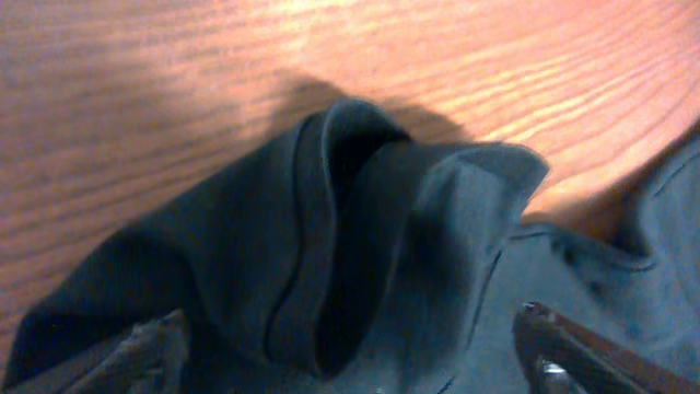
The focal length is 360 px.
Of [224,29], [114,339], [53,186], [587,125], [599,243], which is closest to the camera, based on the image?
[114,339]

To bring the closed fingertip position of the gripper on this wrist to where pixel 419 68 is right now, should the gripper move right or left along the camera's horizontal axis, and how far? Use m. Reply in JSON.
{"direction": "right", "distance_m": 0.030}

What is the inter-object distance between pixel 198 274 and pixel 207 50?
0.239 feet

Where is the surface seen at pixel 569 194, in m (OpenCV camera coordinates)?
(0.113, -0.002, 0.184)

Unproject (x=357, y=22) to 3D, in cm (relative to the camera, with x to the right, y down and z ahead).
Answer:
(0.2, -7.1, 14.4)

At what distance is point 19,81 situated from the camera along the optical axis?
0.313 feet

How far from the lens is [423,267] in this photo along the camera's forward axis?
0.391ft

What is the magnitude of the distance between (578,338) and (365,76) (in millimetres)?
112

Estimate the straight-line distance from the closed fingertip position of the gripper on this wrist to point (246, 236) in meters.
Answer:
0.038

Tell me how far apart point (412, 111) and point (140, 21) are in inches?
4.00

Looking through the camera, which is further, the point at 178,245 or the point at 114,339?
the point at 178,245

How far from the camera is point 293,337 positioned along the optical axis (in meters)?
0.095

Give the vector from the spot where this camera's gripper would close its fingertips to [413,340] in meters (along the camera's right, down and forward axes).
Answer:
(0.021, 0.013, 0.021)

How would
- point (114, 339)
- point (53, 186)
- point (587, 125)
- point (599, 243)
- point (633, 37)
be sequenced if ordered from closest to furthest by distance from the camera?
point (114, 339), point (53, 186), point (599, 243), point (587, 125), point (633, 37)

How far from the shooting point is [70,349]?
89 millimetres

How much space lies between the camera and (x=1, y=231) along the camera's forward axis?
0.293 feet

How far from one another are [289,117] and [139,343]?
82 millimetres

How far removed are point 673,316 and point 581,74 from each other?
14.5cm

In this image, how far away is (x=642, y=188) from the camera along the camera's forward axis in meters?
0.207

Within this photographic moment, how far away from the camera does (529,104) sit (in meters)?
0.182

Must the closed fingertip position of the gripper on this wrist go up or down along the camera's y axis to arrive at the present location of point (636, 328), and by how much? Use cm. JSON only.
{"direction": "down", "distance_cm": 3.5}

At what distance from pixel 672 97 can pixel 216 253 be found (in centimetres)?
31.4

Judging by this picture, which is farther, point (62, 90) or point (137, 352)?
point (62, 90)

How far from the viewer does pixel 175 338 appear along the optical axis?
0.088 metres

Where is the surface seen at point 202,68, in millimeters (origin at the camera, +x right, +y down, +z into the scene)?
(-49, -42, 116)

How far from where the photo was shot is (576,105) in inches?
7.83

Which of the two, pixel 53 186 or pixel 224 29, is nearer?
pixel 53 186
